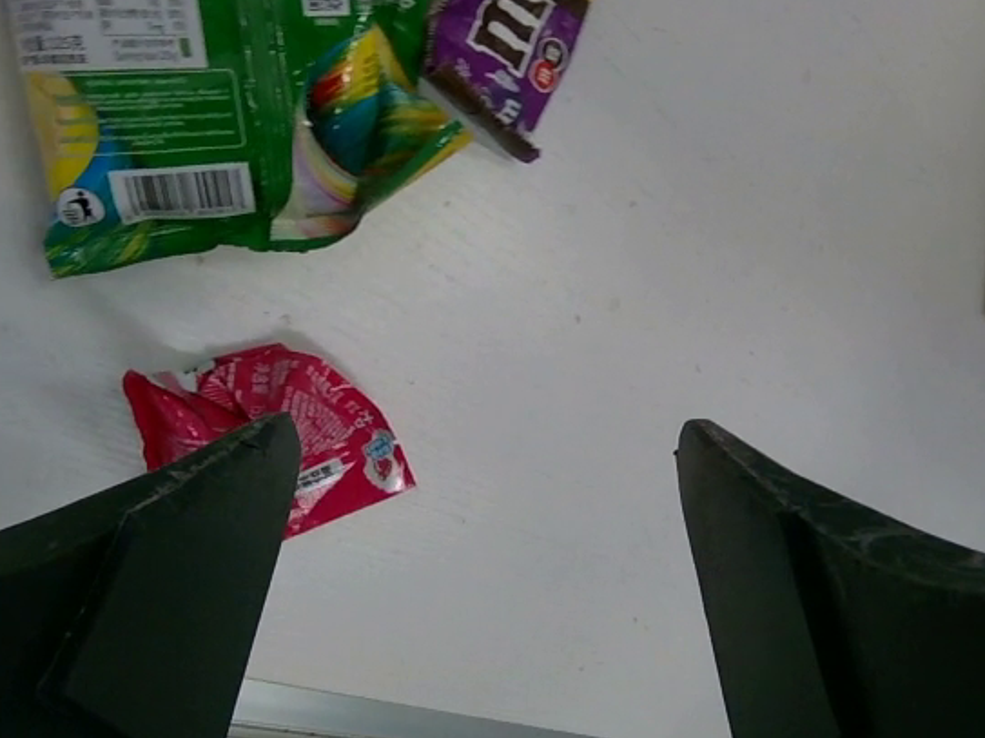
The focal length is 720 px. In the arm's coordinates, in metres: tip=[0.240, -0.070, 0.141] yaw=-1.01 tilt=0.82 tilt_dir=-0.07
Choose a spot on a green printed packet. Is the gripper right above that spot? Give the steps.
Green printed packet: pixel (220, 60)
Spot straight below the gripper: (308, 326)
Gap right in the picture ≈ -0.028 m
Gap up in the picture ≈ 0.083 m
Picture right, in the arm's axes = (cos(yaw), sin(yaw)) = (cos(-1.01), sin(-1.01)) = (0.532, -0.847)
Picture up, in the arm's axes = (-sin(yaw), cos(yaw)) = (0.847, 0.532)
Move = gap right × picture right + gap up × picture up = -0.028 × (0.532, -0.847) + 0.083 × (0.847, 0.532) = (0.055, 0.068) m
Target = tip + move = (0.240, -0.070) + (0.055, 0.068) = (0.295, -0.002) m
Distance to move = √(0.055² + 0.068²) = 0.087 m
Lined up (within 0.02 m)? 0.087 ≥ 0.02, so no
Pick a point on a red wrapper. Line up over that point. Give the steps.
Red wrapper: pixel (352, 456)
Spot straight below the gripper: (308, 326)
Gap right in the picture ≈ 0.010 m
Gap up in the picture ≈ -0.048 m
Picture right, in the arm's axes = (cos(yaw), sin(yaw)) = (cos(-1.01), sin(-1.01)) = (0.532, -0.847)
Picture up, in the arm's axes = (-sin(yaw), cos(yaw)) = (0.847, 0.532)
Move = gap right × picture right + gap up × picture up = 0.010 × (0.532, -0.847) + (-0.048) × (0.847, 0.532) = (-0.035, -0.034) m
Target = tip + move = (0.240, -0.070) + (-0.035, -0.034) = (0.205, -0.104) m
Distance to move = √((-0.035)² + (-0.034)²) = 0.049 m
Lined up already (within 0.02 m)? 0.049 ≥ 0.02, so no
